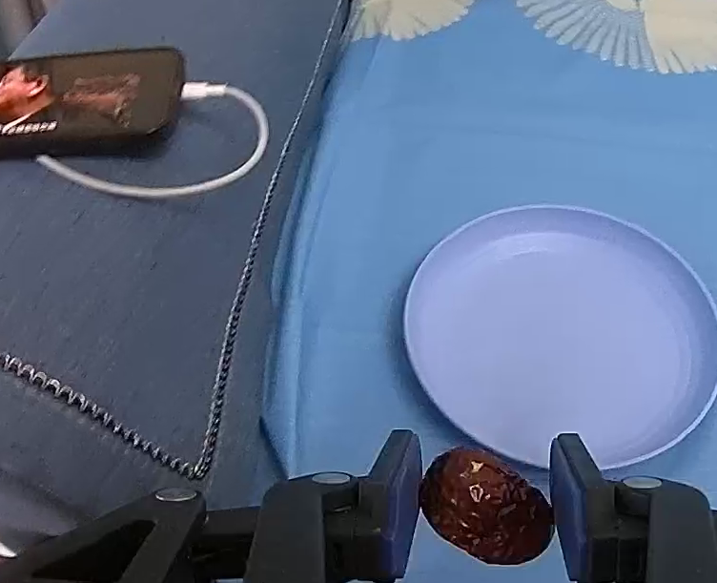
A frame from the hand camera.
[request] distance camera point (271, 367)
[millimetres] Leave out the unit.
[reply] 419
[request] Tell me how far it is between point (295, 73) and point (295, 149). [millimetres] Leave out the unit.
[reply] 58
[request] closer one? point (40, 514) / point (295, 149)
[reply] point (40, 514)
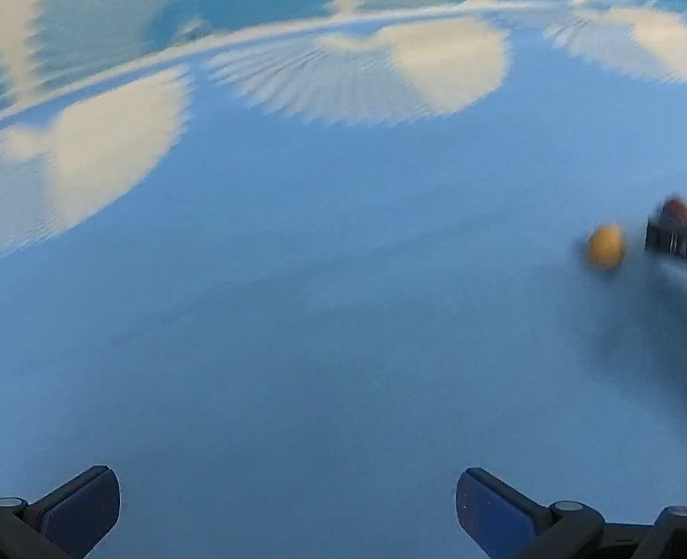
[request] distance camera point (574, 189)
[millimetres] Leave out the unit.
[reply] 343
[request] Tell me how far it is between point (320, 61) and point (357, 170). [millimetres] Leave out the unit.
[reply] 146
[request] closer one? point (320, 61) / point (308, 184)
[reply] point (308, 184)
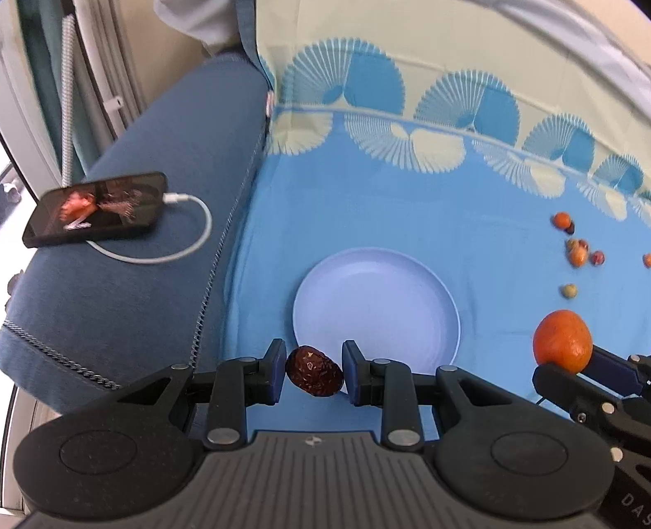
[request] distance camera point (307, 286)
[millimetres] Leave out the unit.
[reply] 371
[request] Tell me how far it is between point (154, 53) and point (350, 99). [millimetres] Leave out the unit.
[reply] 634
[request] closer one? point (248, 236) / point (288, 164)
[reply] point (248, 236)
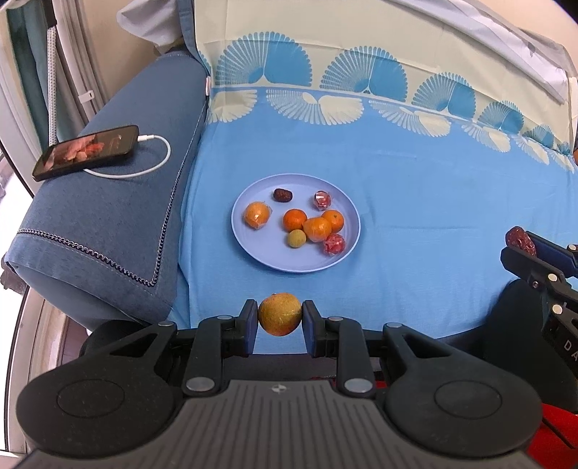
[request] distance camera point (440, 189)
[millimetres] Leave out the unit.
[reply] 501
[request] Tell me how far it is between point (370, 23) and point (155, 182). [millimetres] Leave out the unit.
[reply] 694
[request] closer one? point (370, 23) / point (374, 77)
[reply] point (370, 23)
